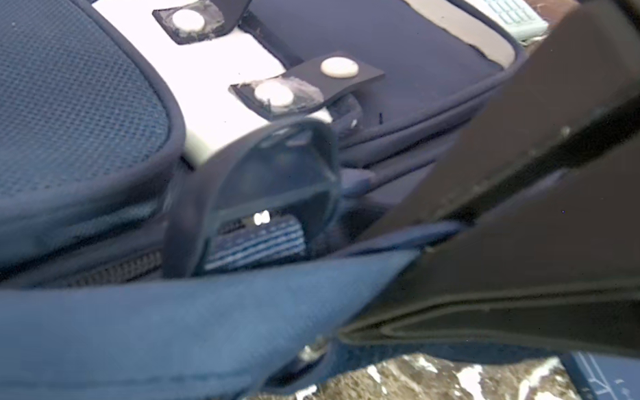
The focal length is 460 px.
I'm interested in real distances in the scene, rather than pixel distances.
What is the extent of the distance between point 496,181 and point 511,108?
13mm

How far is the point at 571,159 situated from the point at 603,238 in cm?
1.9

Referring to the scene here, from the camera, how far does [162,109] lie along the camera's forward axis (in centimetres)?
12.4

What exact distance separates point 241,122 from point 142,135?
0.04 m

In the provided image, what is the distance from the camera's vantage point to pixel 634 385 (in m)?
0.29

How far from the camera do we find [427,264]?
10.1 cm

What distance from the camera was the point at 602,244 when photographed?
80mm

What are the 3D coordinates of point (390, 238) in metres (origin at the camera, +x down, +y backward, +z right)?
(0.007, -0.101, 0.013)

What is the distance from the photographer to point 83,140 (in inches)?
4.12

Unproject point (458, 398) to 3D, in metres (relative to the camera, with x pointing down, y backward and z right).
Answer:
(0.090, -0.248, 0.062)

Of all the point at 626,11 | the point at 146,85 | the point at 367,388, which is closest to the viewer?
the point at 626,11

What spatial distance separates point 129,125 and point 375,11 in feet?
0.58

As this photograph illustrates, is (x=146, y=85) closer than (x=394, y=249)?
No

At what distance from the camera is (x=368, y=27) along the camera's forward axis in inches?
9.65

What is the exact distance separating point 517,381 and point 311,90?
0.19 metres

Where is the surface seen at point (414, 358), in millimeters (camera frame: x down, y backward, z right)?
(73, -247, 42)

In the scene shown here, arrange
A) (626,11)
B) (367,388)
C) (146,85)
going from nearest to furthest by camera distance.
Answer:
1. (626,11)
2. (146,85)
3. (367,388)

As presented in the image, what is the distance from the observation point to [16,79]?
0.11 metres

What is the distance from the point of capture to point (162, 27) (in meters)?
0.18

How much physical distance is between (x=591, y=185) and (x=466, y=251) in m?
0.02

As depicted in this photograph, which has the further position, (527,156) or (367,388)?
(367,388)

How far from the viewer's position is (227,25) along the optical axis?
0.19 meters

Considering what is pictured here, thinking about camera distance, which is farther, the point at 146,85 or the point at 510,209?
the point at 146,85
